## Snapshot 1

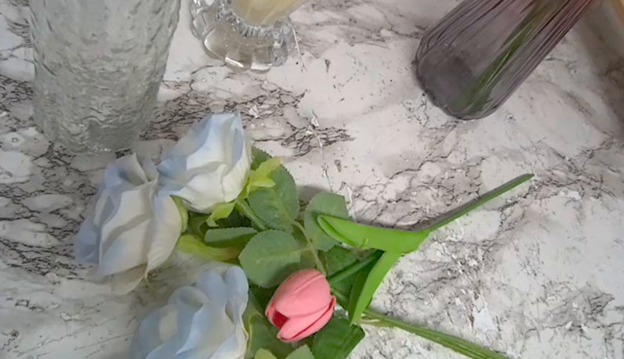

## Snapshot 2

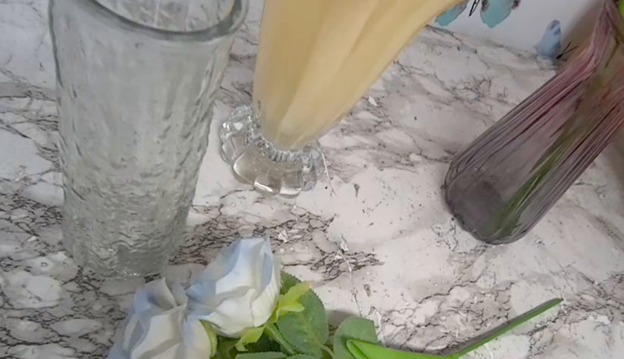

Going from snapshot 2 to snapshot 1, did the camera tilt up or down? down
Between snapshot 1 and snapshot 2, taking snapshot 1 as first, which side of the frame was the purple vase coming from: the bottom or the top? the top
